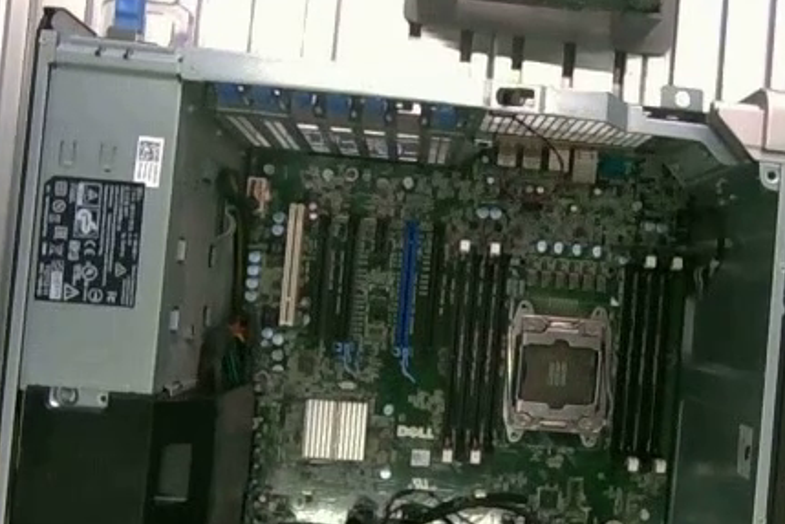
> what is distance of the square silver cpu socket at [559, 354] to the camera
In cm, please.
52.9
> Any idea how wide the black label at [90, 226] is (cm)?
5.0
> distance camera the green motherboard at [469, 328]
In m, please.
0.526
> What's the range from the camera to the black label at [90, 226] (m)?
0.366
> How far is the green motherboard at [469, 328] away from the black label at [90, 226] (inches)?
10.2
